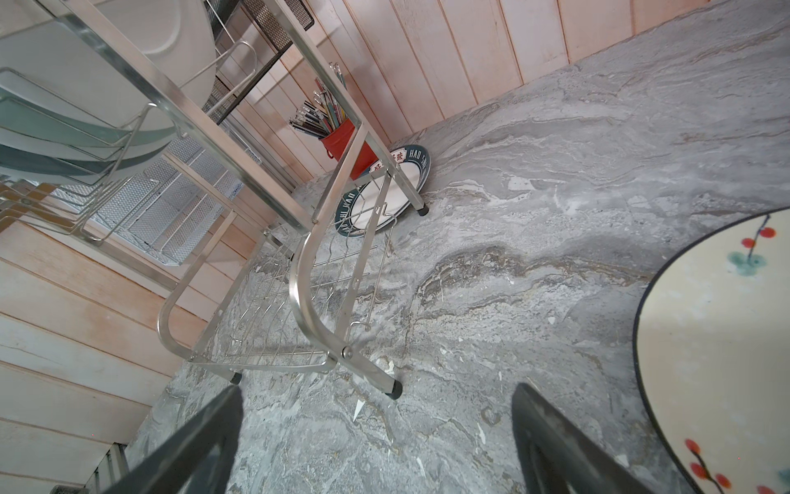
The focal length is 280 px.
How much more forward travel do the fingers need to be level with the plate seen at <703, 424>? 0.9 in.
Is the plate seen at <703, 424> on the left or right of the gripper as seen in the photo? Should be right.
